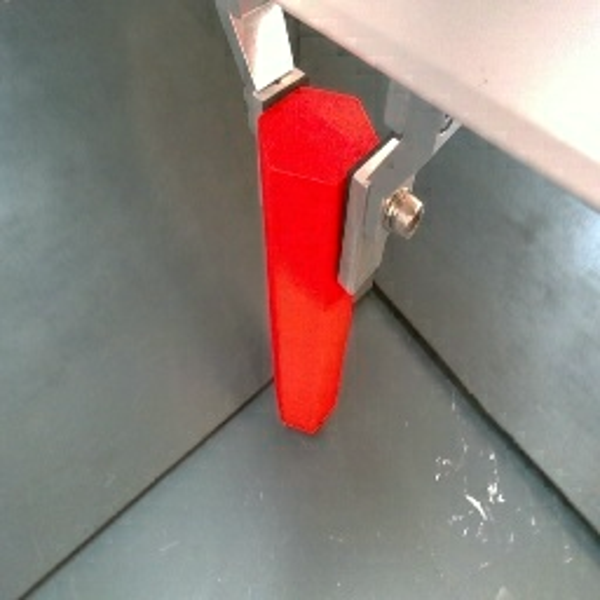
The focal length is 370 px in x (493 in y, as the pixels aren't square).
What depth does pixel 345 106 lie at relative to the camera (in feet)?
0.452

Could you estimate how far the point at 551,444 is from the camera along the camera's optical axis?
0.227m

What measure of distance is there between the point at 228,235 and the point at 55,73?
0.112 meters

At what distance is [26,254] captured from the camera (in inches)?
7.44

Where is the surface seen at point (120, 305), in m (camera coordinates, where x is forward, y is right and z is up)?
(0.211, -0.099, -0.001)

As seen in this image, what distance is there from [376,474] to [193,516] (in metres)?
0.117

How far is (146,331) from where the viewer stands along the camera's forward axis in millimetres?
218

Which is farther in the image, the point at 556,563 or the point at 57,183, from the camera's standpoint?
the point at 556,563

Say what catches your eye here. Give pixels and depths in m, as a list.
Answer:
- grey table [141,282]: 0.216 m

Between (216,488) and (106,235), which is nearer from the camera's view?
(106,235)

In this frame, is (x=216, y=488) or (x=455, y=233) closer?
(x=216, y=488)

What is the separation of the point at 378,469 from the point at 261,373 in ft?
0.300

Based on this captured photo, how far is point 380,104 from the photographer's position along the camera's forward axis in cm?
28.5

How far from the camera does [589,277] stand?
22.3cm

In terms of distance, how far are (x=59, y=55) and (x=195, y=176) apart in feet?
0.268

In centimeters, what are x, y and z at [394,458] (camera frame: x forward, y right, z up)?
(24.3, 6.8, -7.8)

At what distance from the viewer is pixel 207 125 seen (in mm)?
228

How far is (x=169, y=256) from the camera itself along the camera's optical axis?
8.75 inches
